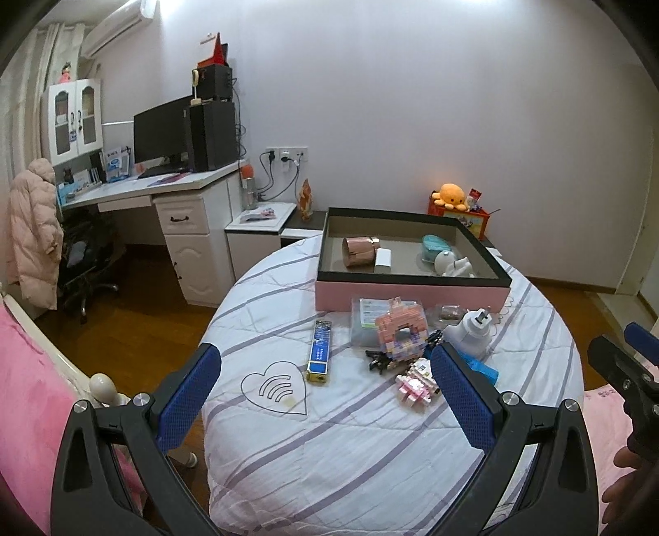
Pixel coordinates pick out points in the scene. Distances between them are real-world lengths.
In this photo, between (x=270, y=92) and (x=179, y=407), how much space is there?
155.1 cm

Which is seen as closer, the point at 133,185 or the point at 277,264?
the point at 277,264

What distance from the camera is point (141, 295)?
143.6cm

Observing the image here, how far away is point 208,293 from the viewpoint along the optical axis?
1317 mm

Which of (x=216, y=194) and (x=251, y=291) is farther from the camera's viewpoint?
(x=216, y=194)

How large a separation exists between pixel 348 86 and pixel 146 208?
1.770 m

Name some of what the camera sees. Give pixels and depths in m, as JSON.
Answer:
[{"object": "whole counter", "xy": [371, 454], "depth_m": 0.173}]

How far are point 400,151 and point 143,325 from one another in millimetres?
1808

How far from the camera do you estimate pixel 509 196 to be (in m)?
1.279

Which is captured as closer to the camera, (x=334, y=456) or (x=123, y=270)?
(x=334, y=456)

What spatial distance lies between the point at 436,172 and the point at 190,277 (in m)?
1.530

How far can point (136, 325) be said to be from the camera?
1.203 m

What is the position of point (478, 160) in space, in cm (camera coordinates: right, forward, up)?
(93.3, 121.1, 66.6)

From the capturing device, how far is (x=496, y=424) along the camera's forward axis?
5.3 centimetres

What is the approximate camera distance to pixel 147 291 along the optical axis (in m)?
1.468

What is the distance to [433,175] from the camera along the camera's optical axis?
1.316 meters

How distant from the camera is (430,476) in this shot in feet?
0.483

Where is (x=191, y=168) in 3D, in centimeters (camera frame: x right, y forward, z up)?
(-68.8, 112.0, 54.0)
